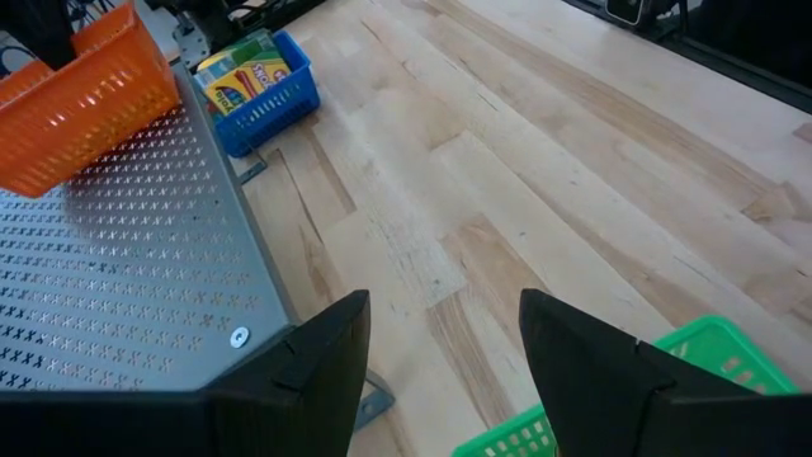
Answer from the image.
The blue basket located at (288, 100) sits 16.7 inches from the gripper's fingertips.
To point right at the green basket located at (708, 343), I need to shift 5.4 inches to the right and 2.6 inches down.
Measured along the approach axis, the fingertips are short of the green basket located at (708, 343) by 3.0 inches.
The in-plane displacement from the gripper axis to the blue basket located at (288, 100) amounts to 5.9 inches to the left and 1.5 inches up.
